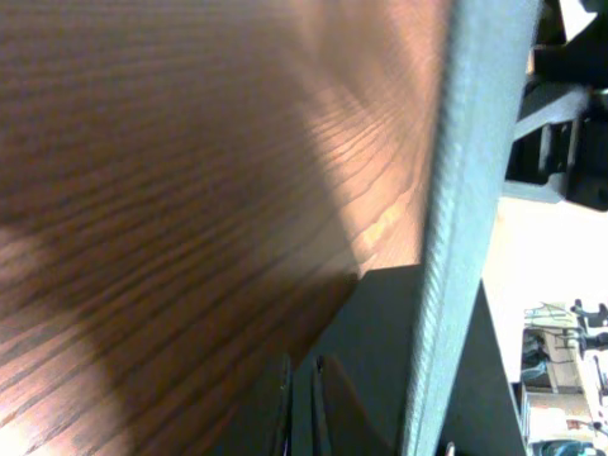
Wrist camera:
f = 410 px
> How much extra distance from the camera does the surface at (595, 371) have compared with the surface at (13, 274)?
approximately 201.1 cm
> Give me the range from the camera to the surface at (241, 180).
approximately 21.2 cm
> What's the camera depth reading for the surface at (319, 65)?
approximately 30.7 cm
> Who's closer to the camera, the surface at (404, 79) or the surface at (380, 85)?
the surface at (380, 85)
